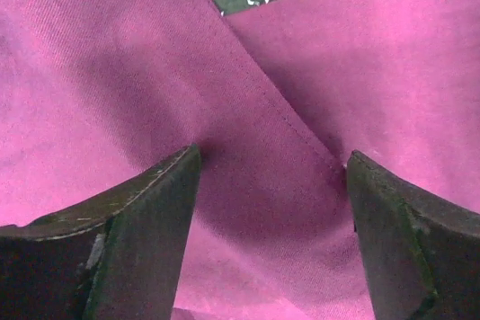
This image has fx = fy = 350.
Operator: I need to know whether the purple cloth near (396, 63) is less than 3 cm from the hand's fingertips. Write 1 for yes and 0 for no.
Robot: 0
